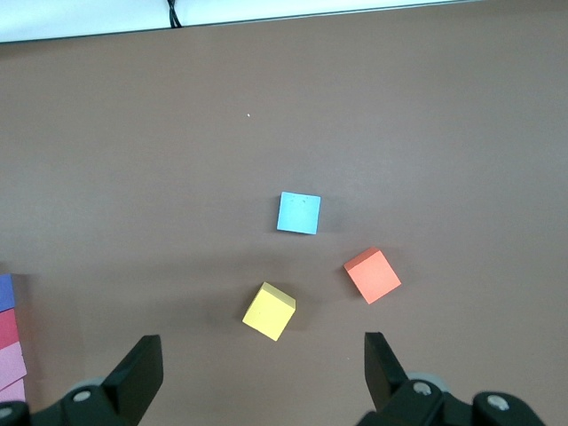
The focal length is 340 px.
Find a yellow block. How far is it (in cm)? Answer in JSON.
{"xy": [271, 311], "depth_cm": 53.2}
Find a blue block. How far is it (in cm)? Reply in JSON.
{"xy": [298, 213], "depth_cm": 53.2}
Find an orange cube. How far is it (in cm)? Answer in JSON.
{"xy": [369, 270], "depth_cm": 53.7}
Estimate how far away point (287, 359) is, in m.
0.593
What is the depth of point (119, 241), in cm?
59.7
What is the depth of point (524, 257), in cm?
58.3
